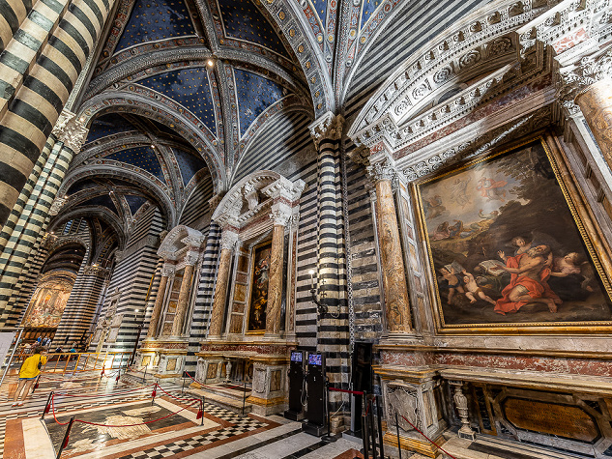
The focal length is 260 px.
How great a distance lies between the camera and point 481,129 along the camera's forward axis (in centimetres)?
433

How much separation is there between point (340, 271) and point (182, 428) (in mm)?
3886

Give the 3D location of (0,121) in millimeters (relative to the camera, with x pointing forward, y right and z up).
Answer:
(2252, -2578, 917)

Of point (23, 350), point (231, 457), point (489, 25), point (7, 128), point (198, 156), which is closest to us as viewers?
point (7, 128)

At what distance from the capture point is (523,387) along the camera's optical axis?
306 centimetres

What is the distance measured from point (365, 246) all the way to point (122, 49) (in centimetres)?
1028

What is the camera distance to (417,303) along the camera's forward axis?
429 cm

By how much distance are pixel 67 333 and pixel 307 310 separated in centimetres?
2388

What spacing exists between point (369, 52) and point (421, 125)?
11.5ft

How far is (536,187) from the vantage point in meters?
3.79

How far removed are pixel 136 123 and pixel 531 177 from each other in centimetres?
1492

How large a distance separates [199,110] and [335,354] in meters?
10.7

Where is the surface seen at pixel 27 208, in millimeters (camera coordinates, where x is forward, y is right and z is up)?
(7250, -7585, 582)

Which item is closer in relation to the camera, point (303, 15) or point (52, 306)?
point (303, 15)

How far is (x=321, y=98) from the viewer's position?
7149 mm

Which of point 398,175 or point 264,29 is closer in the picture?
point 398,175

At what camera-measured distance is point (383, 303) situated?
473 centimetres

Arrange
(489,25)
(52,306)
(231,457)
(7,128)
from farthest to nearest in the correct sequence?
(52,306) > (489,25) > (231,457) > (7,128)

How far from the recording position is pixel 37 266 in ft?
55.9

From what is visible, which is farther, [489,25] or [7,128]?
[489,25]

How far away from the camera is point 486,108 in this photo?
4344 mm

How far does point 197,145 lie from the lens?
443 inches

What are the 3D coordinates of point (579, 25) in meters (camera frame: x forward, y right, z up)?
(3.30, 3.65, 2.72)
